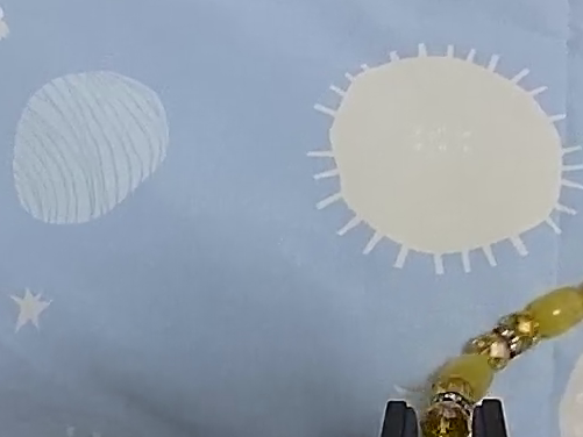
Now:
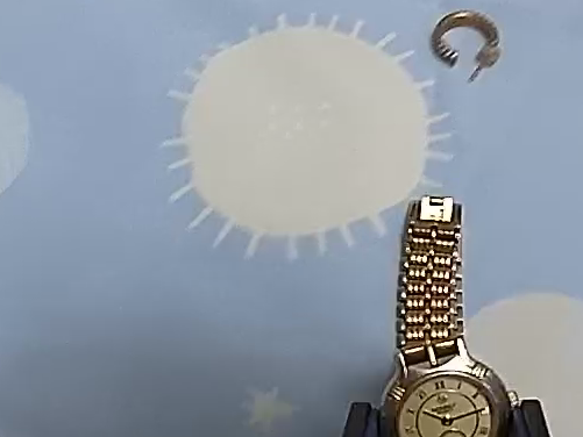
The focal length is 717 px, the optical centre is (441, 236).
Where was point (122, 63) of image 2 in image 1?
[265, 72]
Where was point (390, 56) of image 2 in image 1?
[525, 90]
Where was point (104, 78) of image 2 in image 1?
[246, 85]
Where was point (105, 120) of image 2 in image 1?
[249, 125]
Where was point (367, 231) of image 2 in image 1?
[508, 252]
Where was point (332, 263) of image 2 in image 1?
[475, 280]
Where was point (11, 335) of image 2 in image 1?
[149, 326]
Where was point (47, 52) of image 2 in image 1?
[185, 54]
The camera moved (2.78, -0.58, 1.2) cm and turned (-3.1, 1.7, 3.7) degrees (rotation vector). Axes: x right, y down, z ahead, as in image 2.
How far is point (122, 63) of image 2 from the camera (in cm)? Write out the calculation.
Same point in image 1: (265, 72)
Lens distortion: too large to triangulate
Estimated depth: about 17.4 cm
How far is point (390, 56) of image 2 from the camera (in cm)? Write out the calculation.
Same point in image 1: (525, 90)
Lens distortion: small
Corrected for the turn = (525, 90) rotated by (3.1, -1.7, -3.7) degrees = (494, 45)
Shift in x = 494 - 390 = 104 px
Pixels from centre = 494 - 441 = 53 px
Depth = (focal length * move right - pixels from centre * move ahead) / shift = (717 * 2.78 - 53 * 1.2) / 104 = (1993.26 - 63.6) / 104 = 1929.66 / 104 = 18.6 cm
